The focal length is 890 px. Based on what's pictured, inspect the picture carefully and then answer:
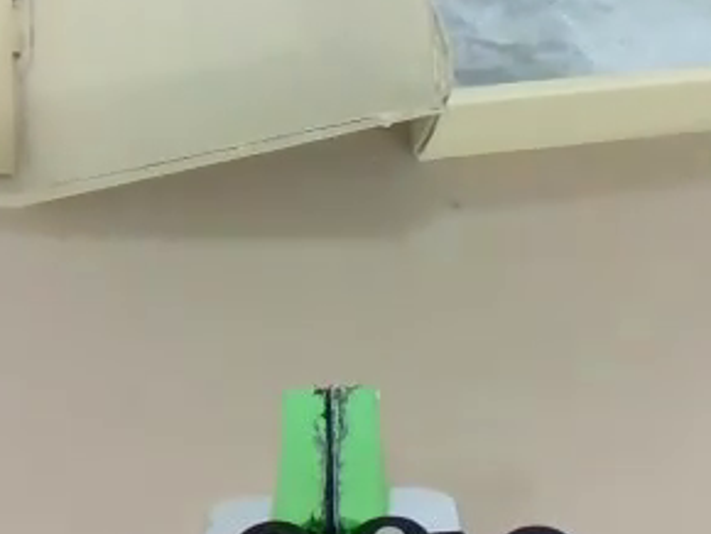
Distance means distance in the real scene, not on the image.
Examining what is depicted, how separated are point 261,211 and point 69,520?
0.511 ft

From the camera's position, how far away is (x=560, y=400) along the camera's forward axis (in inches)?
13.90

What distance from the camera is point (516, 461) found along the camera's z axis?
35.3 cm

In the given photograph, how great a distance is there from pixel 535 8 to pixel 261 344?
16.9 cm

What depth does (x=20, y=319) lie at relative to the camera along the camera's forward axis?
366 millimetres

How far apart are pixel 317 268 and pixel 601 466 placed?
14.2 cm

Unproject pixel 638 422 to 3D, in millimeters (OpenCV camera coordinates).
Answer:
(116, 64, 351)

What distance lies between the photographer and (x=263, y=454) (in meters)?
0.358

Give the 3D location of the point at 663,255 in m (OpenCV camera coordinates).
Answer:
(0.126, -0.002, 0.354)

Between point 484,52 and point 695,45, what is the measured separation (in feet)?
0.239

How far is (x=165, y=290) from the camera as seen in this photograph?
0.363 m

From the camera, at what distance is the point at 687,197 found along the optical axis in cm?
35.4

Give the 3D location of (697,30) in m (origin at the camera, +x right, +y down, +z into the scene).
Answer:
(0.117, -0.076, 0.281)

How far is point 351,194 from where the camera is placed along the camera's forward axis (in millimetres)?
361

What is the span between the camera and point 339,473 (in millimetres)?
121

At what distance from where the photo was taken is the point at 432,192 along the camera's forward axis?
0.360 metres

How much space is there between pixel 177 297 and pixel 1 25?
14.9cm

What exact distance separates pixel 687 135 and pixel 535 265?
0.085 meters
